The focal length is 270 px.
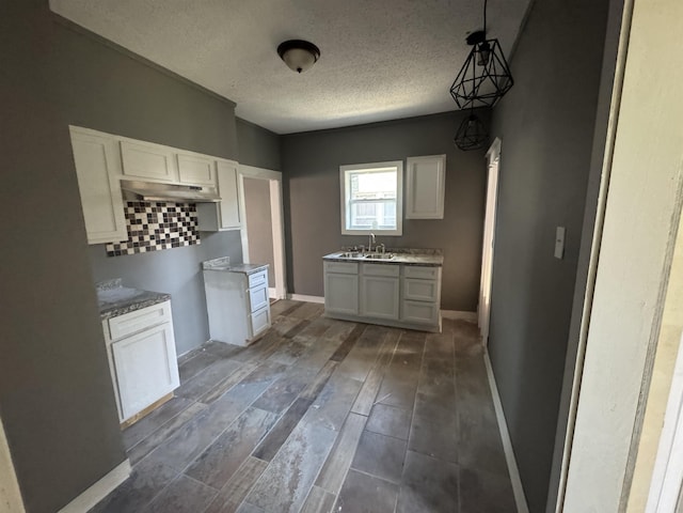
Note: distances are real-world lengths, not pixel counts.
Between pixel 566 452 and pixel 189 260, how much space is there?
3140 millimetres

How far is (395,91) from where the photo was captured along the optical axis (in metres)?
2.85

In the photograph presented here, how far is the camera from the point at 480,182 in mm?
3449

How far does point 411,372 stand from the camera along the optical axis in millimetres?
2523

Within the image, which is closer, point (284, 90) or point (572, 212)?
point (572, 212)

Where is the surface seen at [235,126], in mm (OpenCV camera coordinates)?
(-1267, -1547, 3230)

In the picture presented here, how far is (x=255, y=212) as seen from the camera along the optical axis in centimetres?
483

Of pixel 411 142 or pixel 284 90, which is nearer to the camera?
pixel 284 90

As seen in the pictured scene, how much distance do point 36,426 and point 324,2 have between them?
8.65 ft

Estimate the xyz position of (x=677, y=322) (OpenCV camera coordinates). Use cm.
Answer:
(80, 16, 64)

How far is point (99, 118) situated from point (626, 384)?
314 cm

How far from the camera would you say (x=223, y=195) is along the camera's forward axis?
3004 millimetres

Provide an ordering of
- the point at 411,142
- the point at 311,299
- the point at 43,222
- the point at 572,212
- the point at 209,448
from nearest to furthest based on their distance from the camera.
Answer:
the point at 572,212, the point at 43,222, the point at 209,448, the point at 411,142, the point at 311,299

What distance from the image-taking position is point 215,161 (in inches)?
115

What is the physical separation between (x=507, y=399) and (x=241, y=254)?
3.11m

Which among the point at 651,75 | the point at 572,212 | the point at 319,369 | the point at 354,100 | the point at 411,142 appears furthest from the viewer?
the point at 411,142

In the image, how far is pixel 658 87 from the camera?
1.94 feet

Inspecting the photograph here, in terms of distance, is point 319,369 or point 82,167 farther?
point 319,369

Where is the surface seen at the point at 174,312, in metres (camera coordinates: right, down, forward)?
(-1.70, 0.57, 2.76)

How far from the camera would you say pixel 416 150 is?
3689 mm

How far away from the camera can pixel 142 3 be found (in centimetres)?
162

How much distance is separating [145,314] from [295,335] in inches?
67.3

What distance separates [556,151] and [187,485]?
8.10 ft
